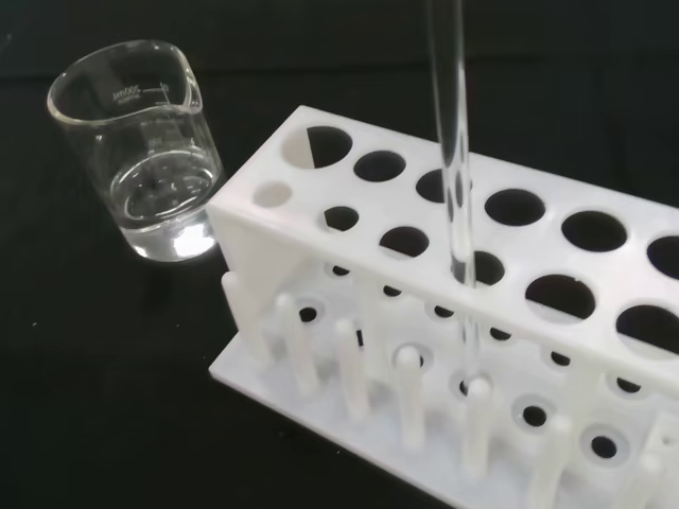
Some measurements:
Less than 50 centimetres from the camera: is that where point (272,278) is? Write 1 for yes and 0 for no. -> 1
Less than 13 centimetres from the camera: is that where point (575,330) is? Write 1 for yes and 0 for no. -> 0
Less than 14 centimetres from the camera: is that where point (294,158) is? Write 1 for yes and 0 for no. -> 0
